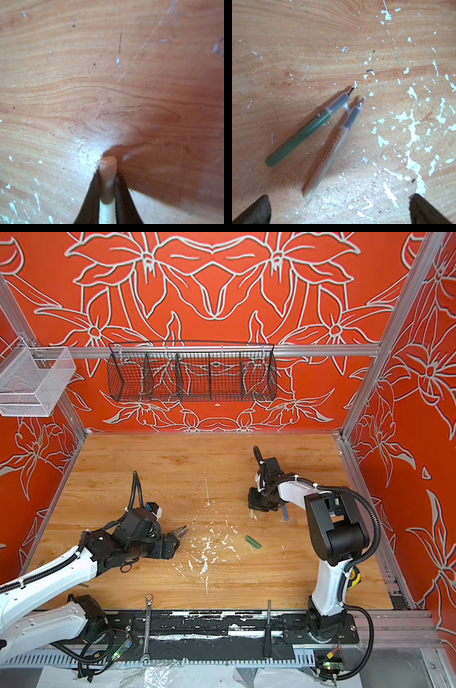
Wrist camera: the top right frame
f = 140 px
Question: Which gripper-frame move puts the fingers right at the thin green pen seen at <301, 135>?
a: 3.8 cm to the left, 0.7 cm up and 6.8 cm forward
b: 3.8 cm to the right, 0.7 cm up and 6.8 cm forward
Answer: a

